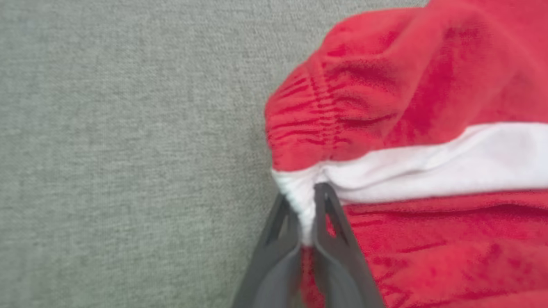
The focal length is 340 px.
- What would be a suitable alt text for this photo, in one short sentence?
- A robot gripper pinches a red and white cloth item on a grey surface.
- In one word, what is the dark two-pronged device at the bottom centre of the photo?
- Gripper
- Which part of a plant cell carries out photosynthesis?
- The chloroplast
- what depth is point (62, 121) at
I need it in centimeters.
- 12 cm
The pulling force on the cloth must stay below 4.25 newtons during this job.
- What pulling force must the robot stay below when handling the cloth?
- The pulling force must stay below 4.25 newtons.
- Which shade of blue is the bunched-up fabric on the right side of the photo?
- The bunched-up fabric isn't blue; it is bright red with a white band.
